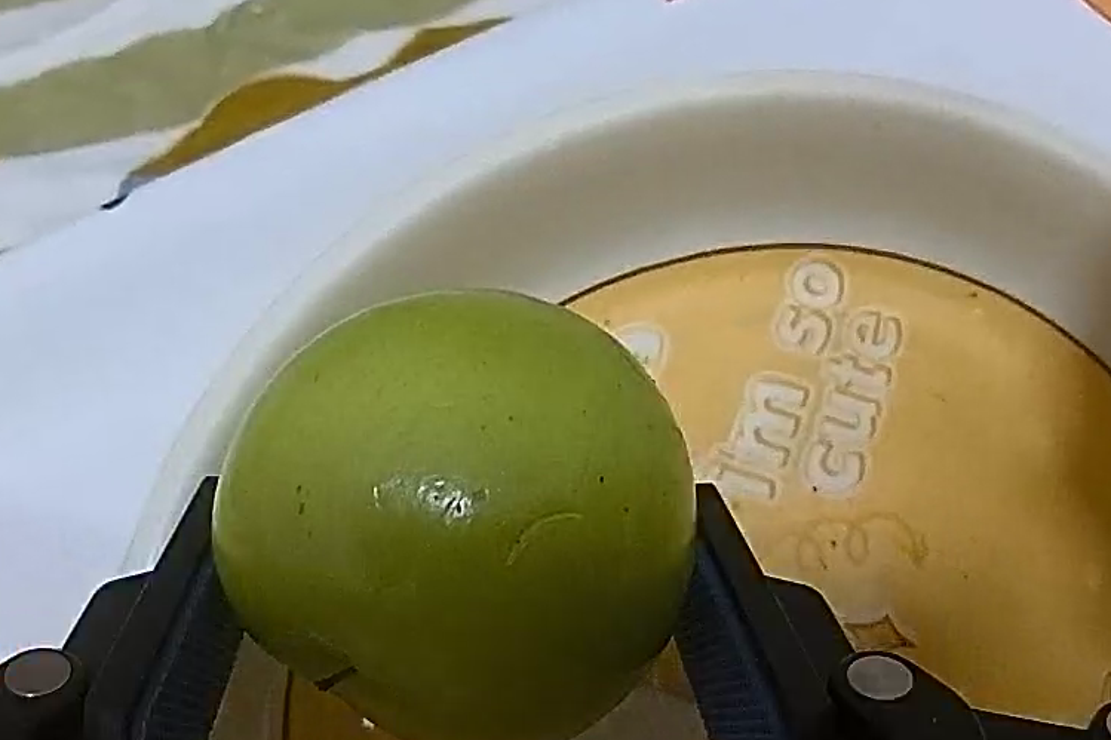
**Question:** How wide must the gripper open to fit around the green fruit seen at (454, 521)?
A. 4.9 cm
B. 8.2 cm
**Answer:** A. 4.9 cm

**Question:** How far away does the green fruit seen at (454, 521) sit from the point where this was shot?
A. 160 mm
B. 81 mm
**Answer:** B. 81 mm

